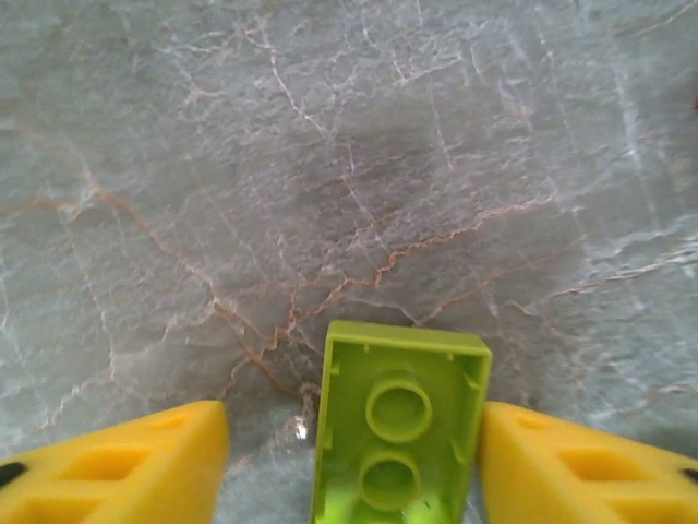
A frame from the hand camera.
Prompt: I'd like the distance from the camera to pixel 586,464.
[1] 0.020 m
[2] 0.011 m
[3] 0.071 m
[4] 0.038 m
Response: 3

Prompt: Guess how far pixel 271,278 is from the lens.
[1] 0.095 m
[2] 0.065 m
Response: 1

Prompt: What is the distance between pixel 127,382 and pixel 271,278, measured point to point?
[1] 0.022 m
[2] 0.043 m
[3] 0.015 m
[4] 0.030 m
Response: 2

